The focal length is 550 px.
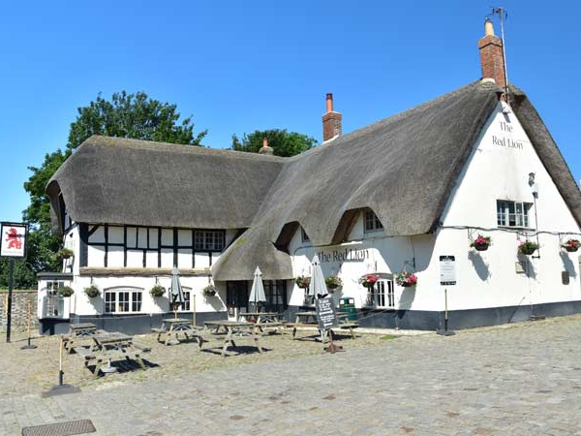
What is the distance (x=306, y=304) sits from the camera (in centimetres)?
1954

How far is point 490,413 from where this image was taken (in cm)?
605

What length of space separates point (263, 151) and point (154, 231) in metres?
11.9

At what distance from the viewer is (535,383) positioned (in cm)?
743

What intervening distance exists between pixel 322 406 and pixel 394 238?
9751 mm

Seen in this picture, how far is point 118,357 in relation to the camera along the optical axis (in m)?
12.2

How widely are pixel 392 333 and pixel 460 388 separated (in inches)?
306

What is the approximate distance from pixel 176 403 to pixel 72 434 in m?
1.63

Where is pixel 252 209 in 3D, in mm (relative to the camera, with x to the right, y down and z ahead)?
(-1652, -356, 23762)

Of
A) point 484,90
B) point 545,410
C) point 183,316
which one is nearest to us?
point 545,410

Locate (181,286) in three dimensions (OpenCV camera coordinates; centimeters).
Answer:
(-420, 264, 2125)

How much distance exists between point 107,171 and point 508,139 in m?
14.9

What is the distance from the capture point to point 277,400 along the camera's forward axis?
7501mm

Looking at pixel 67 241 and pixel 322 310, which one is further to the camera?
pixel 67 241

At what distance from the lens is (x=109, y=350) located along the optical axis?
37.9 feet

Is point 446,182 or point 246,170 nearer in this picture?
point 446,182

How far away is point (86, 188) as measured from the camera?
20492 millimetres

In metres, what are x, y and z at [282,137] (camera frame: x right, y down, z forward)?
(-0.67, -6.58, 44.76)

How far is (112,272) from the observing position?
789 inches

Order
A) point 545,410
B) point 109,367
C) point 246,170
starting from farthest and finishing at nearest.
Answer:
1. point 246,170
2. point 109,367
3. point 545,410

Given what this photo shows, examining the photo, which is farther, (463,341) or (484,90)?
(484,90)

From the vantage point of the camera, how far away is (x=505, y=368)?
8.69 m

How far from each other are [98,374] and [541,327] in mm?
11341
